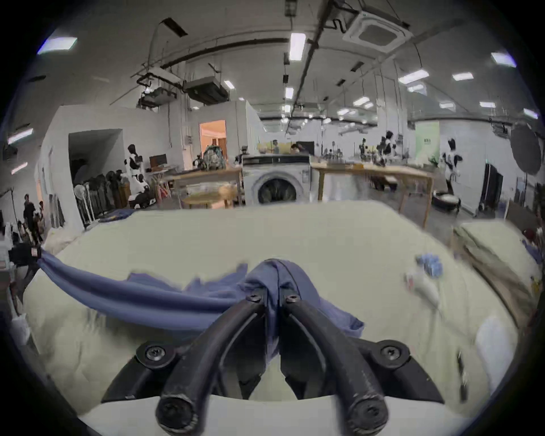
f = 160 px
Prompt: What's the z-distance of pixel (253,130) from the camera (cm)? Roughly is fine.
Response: 638cm.

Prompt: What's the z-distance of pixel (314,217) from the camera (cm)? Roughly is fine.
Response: 74cm.

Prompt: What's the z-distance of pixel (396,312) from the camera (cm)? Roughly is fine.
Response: 24cm.

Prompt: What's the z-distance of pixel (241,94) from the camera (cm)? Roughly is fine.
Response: 657cm.

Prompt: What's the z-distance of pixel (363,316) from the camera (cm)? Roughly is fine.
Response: 26cm.

